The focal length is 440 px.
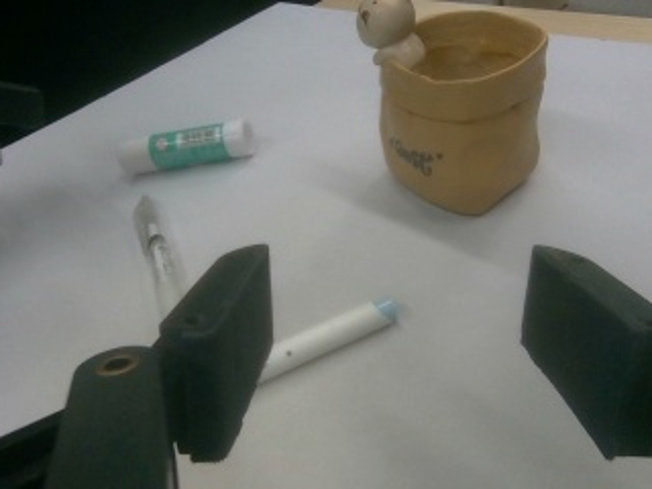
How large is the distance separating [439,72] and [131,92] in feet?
1.142

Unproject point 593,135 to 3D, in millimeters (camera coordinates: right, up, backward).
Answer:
(159, 65, -251)

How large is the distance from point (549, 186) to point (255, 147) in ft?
0.665

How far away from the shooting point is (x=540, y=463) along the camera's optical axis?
5.62 inches

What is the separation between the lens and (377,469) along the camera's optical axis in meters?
0.156

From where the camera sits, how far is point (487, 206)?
0.731ft

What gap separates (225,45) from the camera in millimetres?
497

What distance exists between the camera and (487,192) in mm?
216

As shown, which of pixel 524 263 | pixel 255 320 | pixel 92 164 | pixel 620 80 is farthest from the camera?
pixel 92 164

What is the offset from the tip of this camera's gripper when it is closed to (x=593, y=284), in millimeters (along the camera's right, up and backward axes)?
(32, -1, 34)

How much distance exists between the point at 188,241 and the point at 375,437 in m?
0.165

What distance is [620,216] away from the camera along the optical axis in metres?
0.205

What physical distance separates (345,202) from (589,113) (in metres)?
0.165

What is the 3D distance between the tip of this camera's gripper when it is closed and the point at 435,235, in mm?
122

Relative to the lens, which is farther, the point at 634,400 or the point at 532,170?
the point at 532,170

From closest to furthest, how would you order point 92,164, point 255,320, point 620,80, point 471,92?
point 255,320 → point 471,92 → point 620,80 → point 92,164

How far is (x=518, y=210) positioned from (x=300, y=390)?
141 mm

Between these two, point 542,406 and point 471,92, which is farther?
point 471,92

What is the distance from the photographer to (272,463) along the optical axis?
0.547 ft

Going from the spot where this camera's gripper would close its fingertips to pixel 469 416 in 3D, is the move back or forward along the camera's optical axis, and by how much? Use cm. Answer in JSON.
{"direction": "forward", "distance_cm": 4.8}

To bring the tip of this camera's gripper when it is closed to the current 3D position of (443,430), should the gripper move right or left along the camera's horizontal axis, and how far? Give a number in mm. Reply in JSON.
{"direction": "right", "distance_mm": 26}

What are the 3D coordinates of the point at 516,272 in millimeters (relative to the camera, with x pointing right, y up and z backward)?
(88, -13, -199)

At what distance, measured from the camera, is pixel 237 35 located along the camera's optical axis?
1.683 feet

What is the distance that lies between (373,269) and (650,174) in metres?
0.155

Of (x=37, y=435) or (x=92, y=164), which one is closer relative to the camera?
(x=37, y=435)

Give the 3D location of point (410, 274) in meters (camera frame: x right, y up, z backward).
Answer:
(0.041, -0.014, -0.213)

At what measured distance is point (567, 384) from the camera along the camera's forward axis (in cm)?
8.2
